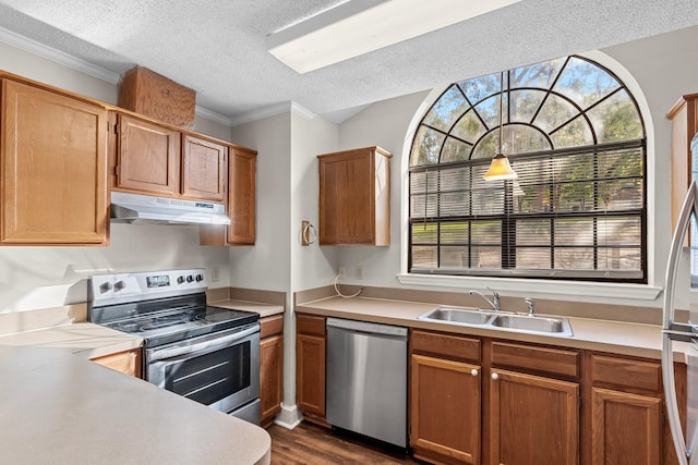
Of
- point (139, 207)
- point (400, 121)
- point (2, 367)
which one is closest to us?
point (2, 367)

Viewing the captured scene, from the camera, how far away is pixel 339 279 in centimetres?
329

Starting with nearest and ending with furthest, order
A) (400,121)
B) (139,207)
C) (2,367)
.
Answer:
1. (2,367)
2. (139,207)
3. (400,121)

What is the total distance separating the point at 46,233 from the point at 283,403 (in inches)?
77.0

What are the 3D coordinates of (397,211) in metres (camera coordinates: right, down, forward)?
(0.43, -0.18, 3.08)

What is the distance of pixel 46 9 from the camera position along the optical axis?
1.59m

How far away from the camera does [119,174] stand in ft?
6.72

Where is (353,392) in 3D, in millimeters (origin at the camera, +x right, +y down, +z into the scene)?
(35, 1135, 2490)

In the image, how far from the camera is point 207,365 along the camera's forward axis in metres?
2.19

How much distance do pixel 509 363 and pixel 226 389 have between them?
1755 mm

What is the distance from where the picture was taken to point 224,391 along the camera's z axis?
2.27 metres

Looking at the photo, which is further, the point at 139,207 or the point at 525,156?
the point at 525,156

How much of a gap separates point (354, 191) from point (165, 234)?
4.90 feet

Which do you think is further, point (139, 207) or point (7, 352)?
point (139, 207)

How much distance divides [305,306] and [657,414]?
211 centimetres

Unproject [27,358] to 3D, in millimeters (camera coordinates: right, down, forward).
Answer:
(-1297, 511, 1420)

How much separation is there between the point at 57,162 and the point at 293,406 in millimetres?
2231

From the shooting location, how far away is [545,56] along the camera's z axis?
2006mm

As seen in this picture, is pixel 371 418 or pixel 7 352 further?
pixel 371 418

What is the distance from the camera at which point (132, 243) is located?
95.7 inches

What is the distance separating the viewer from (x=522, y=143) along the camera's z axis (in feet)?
8.82

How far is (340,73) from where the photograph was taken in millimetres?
2246

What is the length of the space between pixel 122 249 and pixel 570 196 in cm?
313
